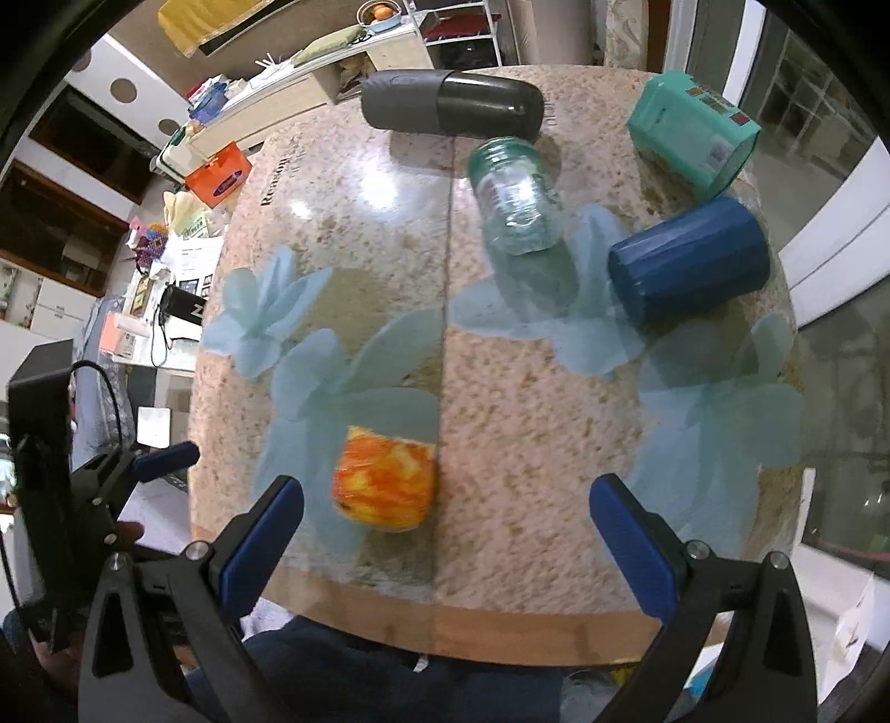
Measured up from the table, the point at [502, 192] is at 60 mm.
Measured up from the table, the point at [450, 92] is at 67 mm.
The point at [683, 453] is 0 mm above the table.
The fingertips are 117 mm off the table.
